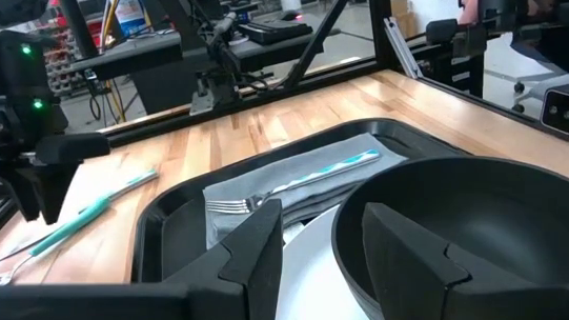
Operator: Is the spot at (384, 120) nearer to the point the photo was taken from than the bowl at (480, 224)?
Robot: No
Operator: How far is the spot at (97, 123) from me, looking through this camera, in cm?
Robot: Looks like 335.2cm.
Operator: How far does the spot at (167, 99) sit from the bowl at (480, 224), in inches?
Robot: About 80.4in, straight-line.
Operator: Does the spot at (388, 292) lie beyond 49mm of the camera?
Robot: Yes
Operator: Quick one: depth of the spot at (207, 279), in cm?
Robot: Depth: 6.0cm.
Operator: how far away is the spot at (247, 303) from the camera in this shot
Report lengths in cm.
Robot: It's 5.9cm away.
